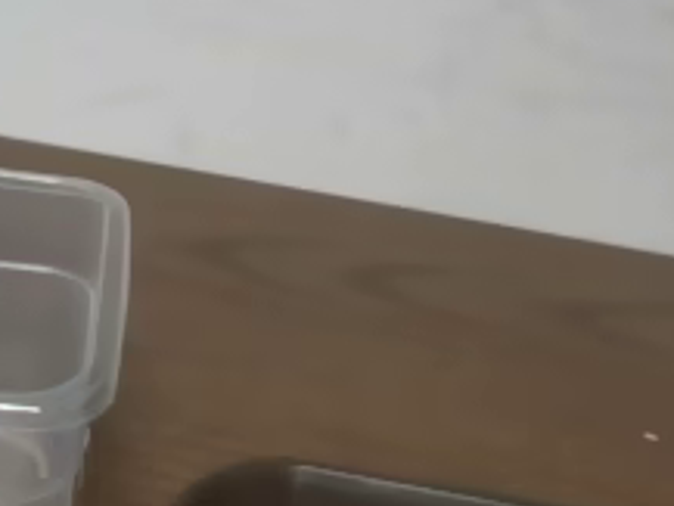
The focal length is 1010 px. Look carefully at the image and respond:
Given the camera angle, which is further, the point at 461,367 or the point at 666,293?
the point at 666,293

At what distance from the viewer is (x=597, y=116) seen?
591 mm

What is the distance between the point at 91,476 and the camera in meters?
0.353

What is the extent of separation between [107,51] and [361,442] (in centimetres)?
29.2

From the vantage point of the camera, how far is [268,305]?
1.580ft

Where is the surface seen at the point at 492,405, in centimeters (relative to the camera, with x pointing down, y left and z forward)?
(6.7, -6.8, 44.1)

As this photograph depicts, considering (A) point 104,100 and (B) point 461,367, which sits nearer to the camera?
(B) point 461,367

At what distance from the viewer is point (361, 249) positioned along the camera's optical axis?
55.2cm

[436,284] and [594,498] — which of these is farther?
[436,284]

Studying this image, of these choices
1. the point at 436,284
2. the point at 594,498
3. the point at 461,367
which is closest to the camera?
the point at 594,498

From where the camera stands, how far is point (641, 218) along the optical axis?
0.619 meters

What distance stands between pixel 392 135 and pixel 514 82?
0.243 feet

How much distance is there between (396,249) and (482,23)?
0.133 metres

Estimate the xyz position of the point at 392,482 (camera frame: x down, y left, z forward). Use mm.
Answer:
(84, -20, 364)

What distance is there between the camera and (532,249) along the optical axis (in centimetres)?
59.4

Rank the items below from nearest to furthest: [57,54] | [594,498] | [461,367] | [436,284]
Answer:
[594,498] < [461,367] < [436,284] < [57,54]

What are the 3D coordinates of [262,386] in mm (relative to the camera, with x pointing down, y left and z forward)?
(57, 32, 423)

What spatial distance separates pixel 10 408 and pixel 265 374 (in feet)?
0.677

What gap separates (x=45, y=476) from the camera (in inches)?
9.58

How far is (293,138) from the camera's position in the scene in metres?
0.598

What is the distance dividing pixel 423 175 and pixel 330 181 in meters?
0.055

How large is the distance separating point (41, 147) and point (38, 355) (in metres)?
0.254

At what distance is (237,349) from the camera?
444 millimetres
